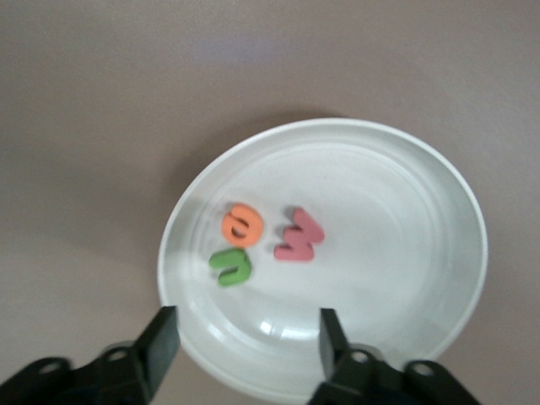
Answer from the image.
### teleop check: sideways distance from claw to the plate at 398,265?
Just about 9.7cm to the right.

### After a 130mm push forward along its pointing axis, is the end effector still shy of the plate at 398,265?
No.

